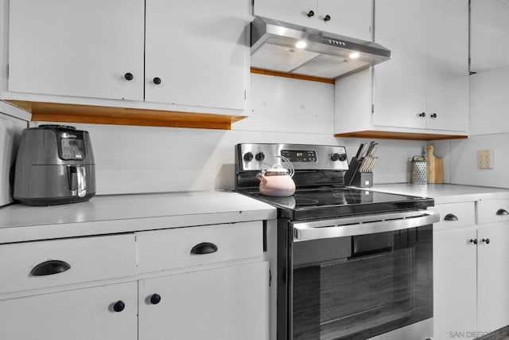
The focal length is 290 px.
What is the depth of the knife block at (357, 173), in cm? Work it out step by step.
Endpoints: (365, 156), (365, 187)
True size ~ 20.4 cm
Apparent size = 187 - 156 = 31 px
Depth = focal length * true size / apparent size = 290 * 20.4 / 31 = 190.8 cm
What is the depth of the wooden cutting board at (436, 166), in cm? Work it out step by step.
Endpoints: (432, 145), (435, 183)
True size ~ 31.4 cm
Apparent size = sqrt((435 - 432)**2 + (183 - 145)**2) = 38 px
Depth = focal length * true size / apparent size = 290 * 31.4 / 38 = 239.6 cm
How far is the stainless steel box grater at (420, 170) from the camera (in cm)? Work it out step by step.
Endpoints: (419, 155), (419, 184)
True size ~ 22.4 cm
Apparent size = 184 - 155 = 29 px
Depth = focal length * true size / apparent size = 290 * 22.4 / 29 = 224.0 cm
